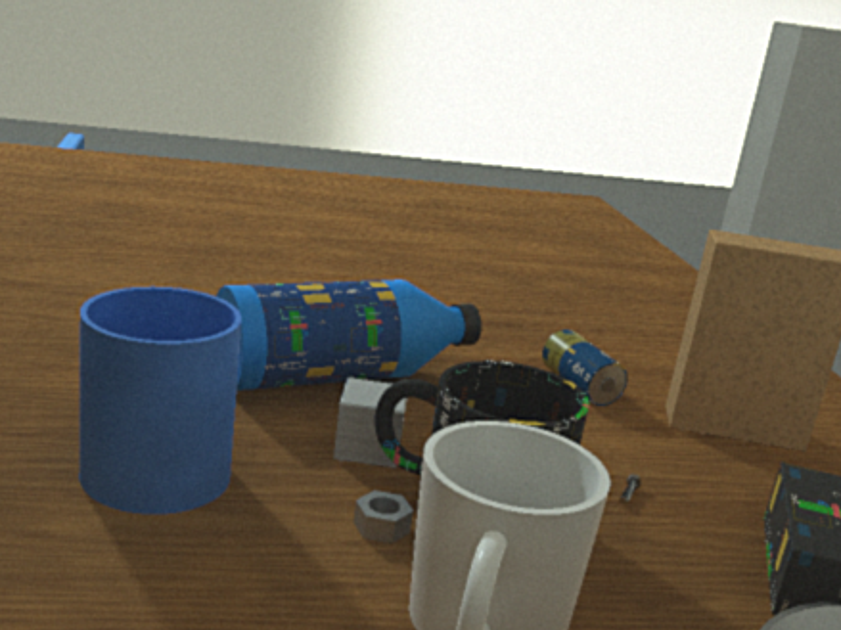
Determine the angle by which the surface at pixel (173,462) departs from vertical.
0°
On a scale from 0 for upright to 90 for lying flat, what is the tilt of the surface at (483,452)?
2°
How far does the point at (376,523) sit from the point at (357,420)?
81 mm
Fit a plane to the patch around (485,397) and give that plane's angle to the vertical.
1°
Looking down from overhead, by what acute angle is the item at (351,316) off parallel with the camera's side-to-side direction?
27°
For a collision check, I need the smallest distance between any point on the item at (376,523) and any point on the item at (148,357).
71 mm
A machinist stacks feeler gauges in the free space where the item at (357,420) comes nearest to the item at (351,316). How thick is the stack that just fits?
42 mm
